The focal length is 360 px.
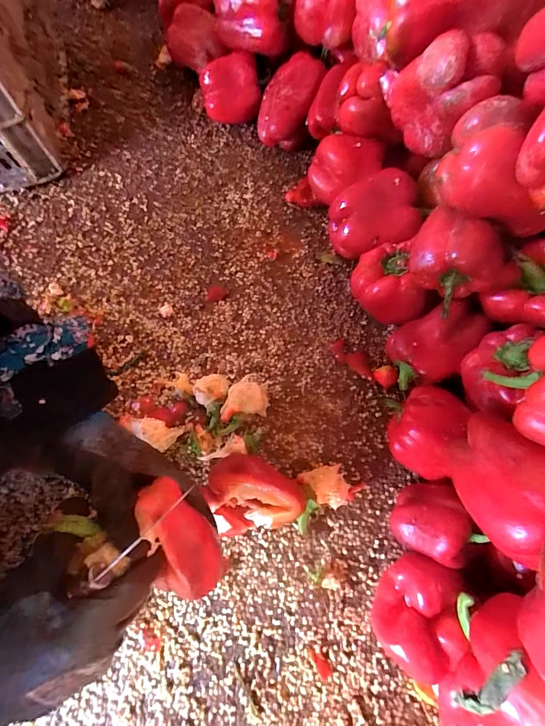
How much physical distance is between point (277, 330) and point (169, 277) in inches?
6.69

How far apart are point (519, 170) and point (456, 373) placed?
0.189 meters

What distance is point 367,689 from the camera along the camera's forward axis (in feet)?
1.188

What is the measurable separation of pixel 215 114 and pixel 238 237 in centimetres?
24.6

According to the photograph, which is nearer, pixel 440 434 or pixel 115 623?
pixel 115 623

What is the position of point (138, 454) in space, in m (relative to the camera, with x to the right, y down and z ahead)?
(-0.110, 0.075, 0.301)

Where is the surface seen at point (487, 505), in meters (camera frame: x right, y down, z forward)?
(0.171, 0.113, 0.290)

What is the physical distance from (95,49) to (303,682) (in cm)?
101.7

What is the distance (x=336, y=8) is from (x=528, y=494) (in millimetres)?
626

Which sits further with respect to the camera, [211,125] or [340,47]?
[211,125]

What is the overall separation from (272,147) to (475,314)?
40.5 centimetres

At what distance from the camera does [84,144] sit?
1.926 ft

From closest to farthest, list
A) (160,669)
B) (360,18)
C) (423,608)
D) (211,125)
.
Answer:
(423,608) → (160,669) → (360,18) → (211,125)

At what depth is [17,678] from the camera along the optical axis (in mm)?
216

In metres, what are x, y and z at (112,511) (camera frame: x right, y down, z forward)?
(-0.116, 0.108, 0.264)

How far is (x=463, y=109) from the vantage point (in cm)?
33.6

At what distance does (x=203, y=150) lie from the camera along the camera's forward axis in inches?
22.85

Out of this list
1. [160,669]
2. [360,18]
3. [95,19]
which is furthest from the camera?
[95,19]

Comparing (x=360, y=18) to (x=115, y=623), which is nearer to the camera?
(x=115, y=623)

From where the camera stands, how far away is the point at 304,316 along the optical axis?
0.485 m

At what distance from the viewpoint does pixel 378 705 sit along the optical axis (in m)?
0.359

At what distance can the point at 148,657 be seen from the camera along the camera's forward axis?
371 millimetres

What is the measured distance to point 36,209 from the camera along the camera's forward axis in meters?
0.553
